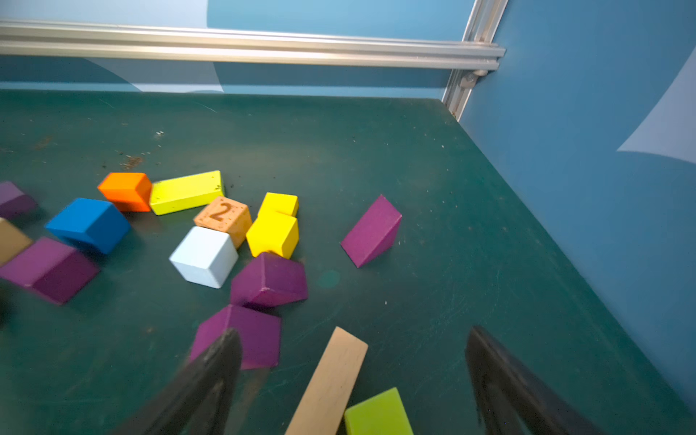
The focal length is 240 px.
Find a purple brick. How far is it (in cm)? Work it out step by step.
Pixel: (371, 237)
Edges: (351, 259), (396, 209)
Span in pixels = √((396 − 351)² + (259 − 209)²) = 67 px
Actual span ≈ 5.9 cm
Depth = focal length × actual span ÷ span in pixels = 240 × 5.9 ÷ 67 = 21.1 cm
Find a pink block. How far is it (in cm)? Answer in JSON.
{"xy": [257, 327], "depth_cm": 16.4}
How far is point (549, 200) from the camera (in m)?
0.282
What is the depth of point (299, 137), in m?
0.350
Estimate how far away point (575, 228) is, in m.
0.255
